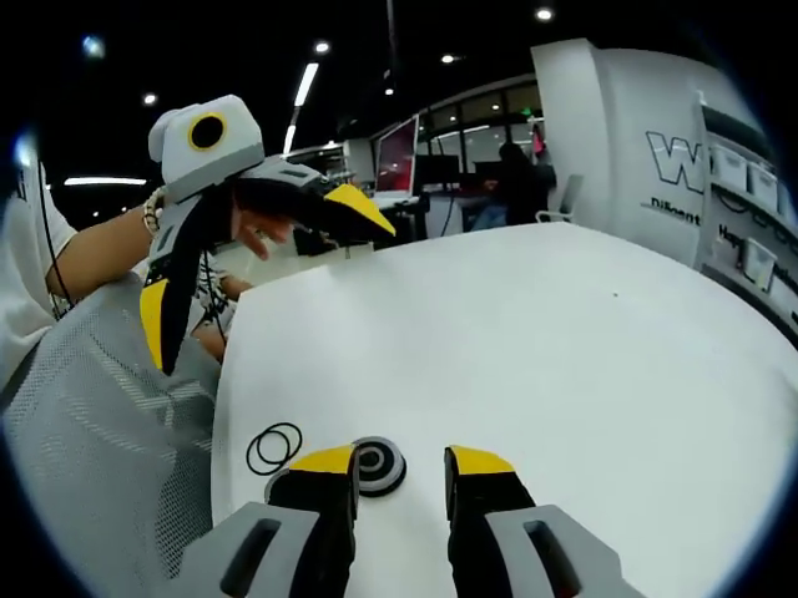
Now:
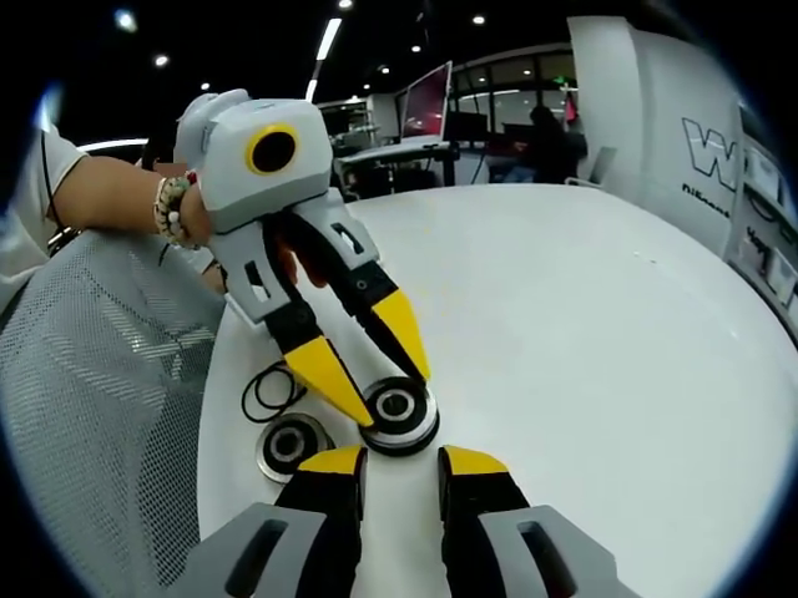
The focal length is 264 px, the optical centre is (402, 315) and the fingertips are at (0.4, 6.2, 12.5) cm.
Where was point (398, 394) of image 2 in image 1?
[372, 450]
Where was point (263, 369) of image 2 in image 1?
[263, 430]
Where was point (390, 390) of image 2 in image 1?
[366, 448]
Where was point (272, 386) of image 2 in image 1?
[271, 445]
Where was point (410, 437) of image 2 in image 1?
[383, 481]
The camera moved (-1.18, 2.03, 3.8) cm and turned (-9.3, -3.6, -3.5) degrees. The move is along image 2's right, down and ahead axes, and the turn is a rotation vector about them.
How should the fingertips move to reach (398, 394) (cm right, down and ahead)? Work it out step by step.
In image 1: (372, 450)
Lens distortion: too large to triangulate
Estimated depth ≈ 13.3 cm
Right of the camera = (x - centre x) * depth / focal length = (398 - 402) * 13.3 / 264 = -0.2 cm
Down from the camera = (y - centre y) * depth / focal length = (394 - 315) * 13.3 / 264 = 4.0 cm
Offset = (right, down, depth) - fingertips = (-0.2, 4.0, 13.3) - (0.4, 6.2, 12.5) = (-0.6, -2.2, 0.8) cm
Between the fingers? no
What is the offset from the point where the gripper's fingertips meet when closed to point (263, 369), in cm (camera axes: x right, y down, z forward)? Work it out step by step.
In image 1: (263, 430)
Lens distortion: too large to triangulate
Estimated depth ≈ 17.8 cm
Right of the camera ≈ -10.5 cm
Down from the camera ≈ 4.1 cm
Offset = (right, down, depth) - fingertips = (-10.5, 4.1, 17.8) - (0.4, 6.2, 12.5) = (-10.9, -2.1, 5.3) cm
Between the fingers? no
